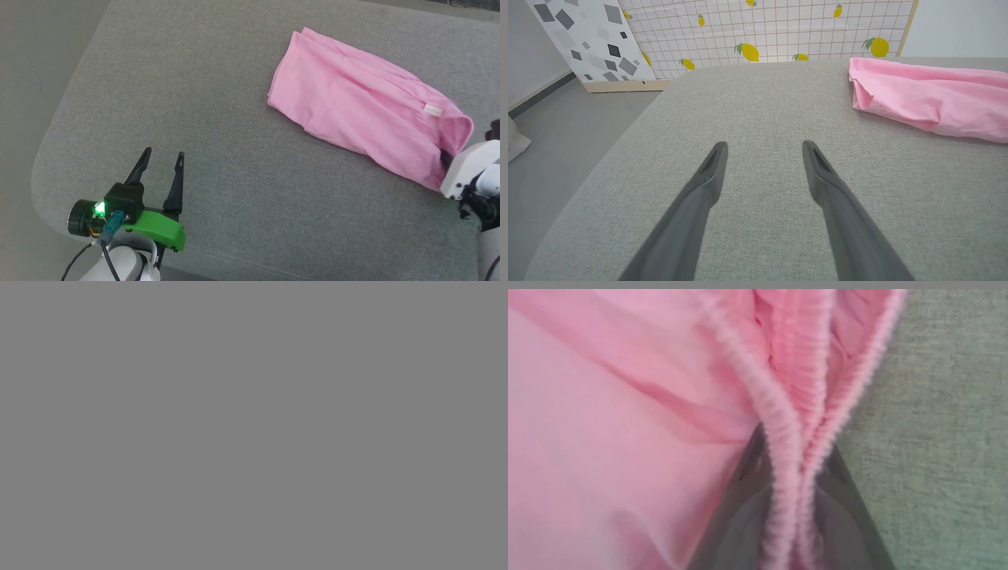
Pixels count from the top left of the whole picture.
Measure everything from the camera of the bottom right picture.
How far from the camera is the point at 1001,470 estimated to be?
0.083 metres

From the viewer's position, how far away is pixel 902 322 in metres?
0.093

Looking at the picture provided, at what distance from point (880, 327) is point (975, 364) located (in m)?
0.029

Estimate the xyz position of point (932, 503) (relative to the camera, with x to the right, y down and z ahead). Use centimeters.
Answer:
(4.6, 1.9, 8.7)

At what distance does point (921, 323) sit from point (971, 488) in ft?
0.153

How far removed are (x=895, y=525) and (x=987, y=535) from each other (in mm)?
22

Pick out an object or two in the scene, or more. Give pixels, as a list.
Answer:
- gathered elastic waistband (792,380)

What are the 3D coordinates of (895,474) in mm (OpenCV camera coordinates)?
(37, 12, 90)

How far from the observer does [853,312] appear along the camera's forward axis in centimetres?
9.0

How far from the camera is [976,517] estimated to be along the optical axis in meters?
0.084

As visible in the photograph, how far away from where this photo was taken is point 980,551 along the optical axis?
84mm

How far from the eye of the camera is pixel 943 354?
0.292ft

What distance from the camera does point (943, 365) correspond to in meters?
0.089

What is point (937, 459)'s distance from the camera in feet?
0.287
